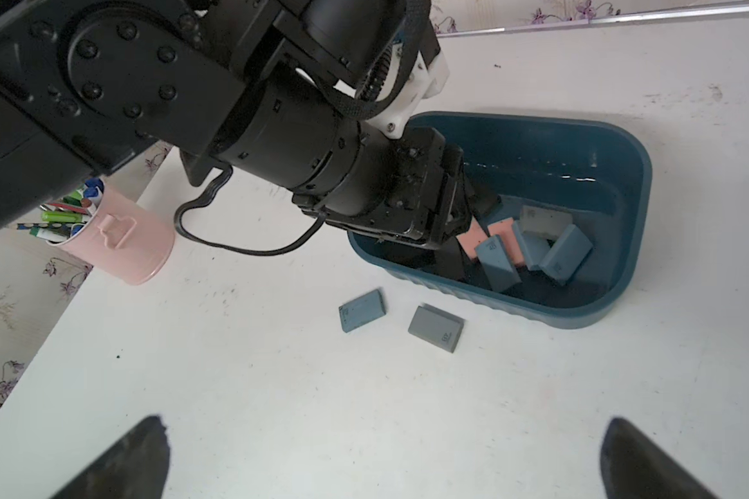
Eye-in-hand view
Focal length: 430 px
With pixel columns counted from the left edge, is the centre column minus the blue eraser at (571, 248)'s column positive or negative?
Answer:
negative
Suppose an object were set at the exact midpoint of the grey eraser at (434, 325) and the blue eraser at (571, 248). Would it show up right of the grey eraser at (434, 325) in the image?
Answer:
yes
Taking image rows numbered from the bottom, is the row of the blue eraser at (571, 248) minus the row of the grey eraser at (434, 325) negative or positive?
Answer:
positive
